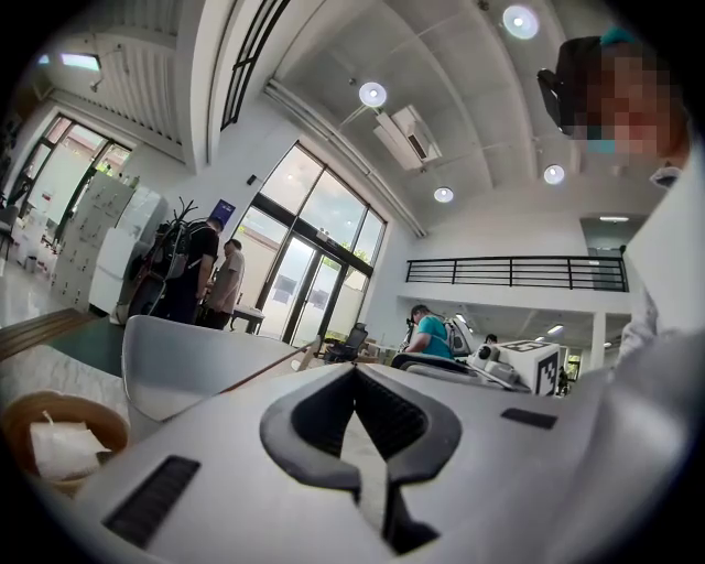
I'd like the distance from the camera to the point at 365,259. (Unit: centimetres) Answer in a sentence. I'd say 473 cm.
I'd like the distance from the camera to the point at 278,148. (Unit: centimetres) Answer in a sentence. I'd say 272 cm.
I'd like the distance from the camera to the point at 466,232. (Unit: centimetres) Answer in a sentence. I'd say 448 cm.
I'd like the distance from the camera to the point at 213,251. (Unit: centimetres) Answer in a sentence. I'd say 118 cm.
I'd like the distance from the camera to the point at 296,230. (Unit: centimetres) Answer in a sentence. I'd say 335 cm.
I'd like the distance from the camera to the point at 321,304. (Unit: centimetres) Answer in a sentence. I'd say 386 cm.
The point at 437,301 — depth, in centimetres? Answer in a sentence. It's roughly 459 cm from the lens.
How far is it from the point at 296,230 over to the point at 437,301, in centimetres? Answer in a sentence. The distance is about 424 cm.
